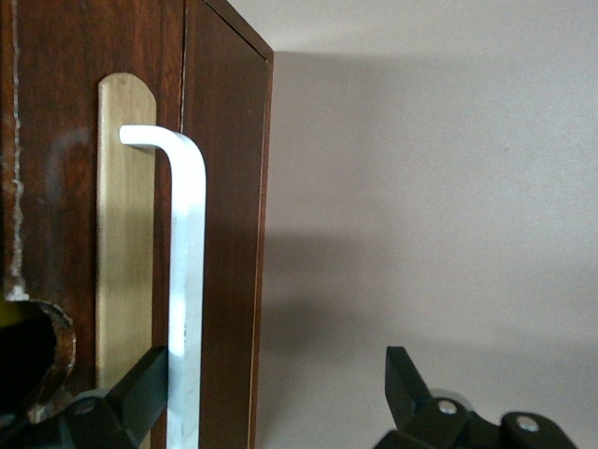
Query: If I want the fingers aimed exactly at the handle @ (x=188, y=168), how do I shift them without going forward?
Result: In the wrist camera view, aligning the jaws with the handle @ (x=188, y=168) takes a move of 3.3 cm to the left and 8.7 cm up.
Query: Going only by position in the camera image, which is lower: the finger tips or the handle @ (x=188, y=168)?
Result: The finger tips are lower in the camera image.
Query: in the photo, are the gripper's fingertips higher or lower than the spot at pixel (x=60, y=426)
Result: The gripper's fingertips are higher in the photo.
